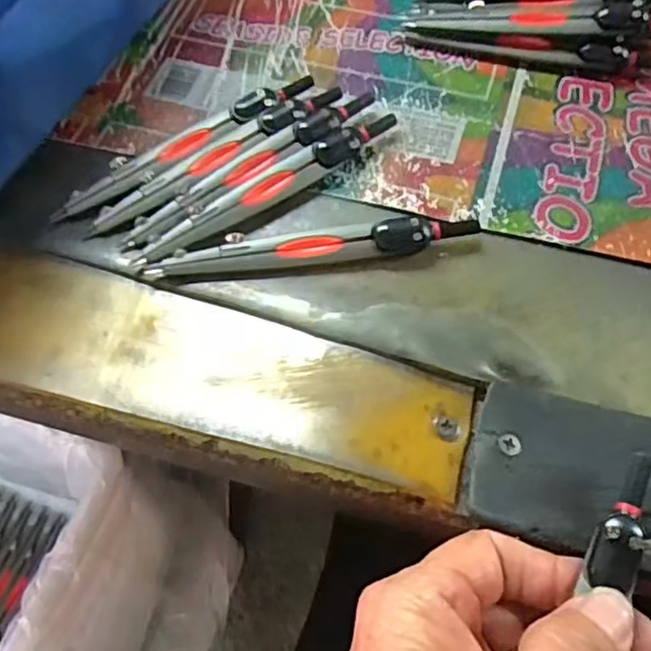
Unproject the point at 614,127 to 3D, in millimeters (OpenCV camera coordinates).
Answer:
(133, -91, 291)

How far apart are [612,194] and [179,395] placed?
0.198 meters

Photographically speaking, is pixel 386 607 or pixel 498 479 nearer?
pixel 386 607

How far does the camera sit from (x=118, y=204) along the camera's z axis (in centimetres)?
26.6

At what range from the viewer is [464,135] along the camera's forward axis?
29.1 cm

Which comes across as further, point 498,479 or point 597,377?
point 597,377

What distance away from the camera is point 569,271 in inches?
9.94

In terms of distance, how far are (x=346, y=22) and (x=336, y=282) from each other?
0.163 m

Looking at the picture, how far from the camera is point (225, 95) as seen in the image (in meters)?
0.308

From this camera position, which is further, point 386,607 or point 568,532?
point 568,532

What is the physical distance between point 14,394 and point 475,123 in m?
0.228

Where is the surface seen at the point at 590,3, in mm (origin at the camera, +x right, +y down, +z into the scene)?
(126, -153, 302)

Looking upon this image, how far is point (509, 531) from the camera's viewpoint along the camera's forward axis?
198 mm

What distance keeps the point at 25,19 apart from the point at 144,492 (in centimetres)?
25.2

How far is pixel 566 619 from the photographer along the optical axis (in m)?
0.169

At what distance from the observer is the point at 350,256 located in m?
0.253

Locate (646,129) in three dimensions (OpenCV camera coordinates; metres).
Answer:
(0.147, -0.089, 0.290)

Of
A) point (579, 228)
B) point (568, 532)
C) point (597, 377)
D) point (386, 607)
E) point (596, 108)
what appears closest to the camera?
point (386, 607)

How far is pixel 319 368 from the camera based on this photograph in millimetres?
232

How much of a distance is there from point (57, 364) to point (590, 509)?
19.1 centimetres

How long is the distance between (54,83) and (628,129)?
0.856 ft

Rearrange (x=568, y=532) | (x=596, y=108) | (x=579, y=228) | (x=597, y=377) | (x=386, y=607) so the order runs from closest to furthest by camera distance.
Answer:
(x=386, y=607) < (x=568, y=532) < (x=597, y=377) < (x=579, y=228) < (x=596, y=108)

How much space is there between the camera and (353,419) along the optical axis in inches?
8.80
